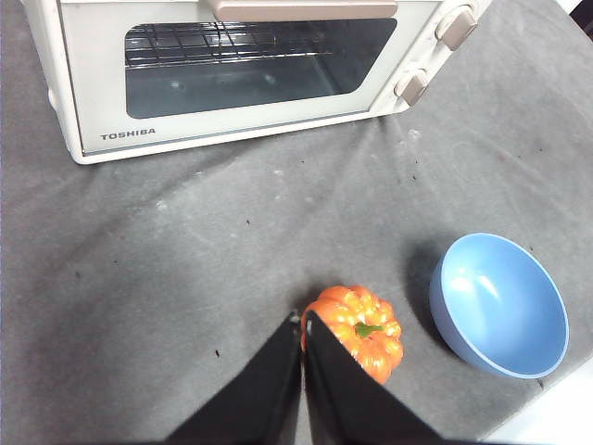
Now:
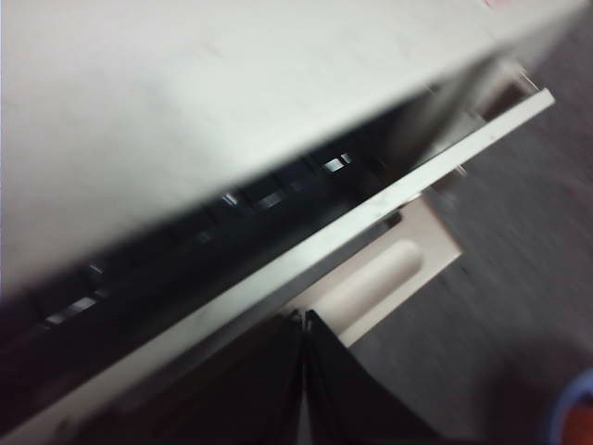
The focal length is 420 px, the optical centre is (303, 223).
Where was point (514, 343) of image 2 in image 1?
[437, 228]
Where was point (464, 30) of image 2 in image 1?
out of view
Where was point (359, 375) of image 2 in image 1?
on the gripper
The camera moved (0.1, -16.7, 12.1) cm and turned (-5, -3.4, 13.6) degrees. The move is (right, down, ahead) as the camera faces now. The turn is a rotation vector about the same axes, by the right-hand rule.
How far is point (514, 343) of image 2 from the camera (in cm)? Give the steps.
Same point in image 1: (437, 228)
Lens distortion: small
Without the rotation = (437, 228) rotated by (5, 3.4, -13.6) degrees = (459, 156)
Shift in y = 156 - 343 = -187 px
Pixels from centre = 156 - 223 = -67 px
Depth = (focal length · move down - pixels from centre · move ahead) / shift = (420 · (-16.7) - (-67) · 12.1) / (-187) = (-7014 - (-810.7)) / (-187) = -6203.3 / (-187) = 33.2 cm
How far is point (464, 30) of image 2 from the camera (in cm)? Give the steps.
Same point in image 1: out of view, so can't triangulate
Estimated depth ≈ 16.8 cm
